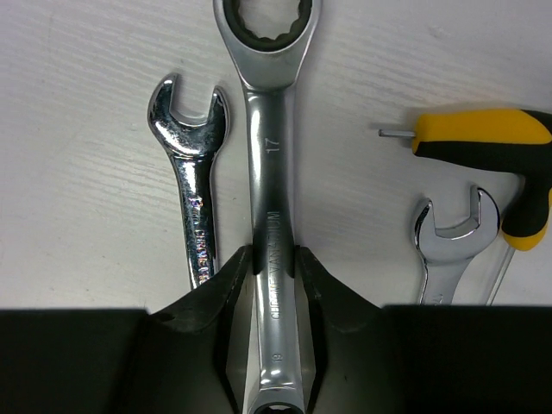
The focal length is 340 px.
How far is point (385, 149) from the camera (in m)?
0.126
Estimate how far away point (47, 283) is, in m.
0.160
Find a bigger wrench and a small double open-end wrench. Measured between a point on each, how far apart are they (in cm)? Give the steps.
Bigger wrench: pixel (267, 64), depth ≈ 10.4 cm
Small double open-end wrench: pixel (447, 250), depth ≈ 14.2 cm
Offset in the image plane ≈ 9.8 cm
Depth offset = 14.2 - 10.4 = 3.8 cm
Total distance = √(offset in the image plane² + depth offset²) = √(9.8² + 3.8²) = 10.5 cm
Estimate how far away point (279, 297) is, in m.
0.143
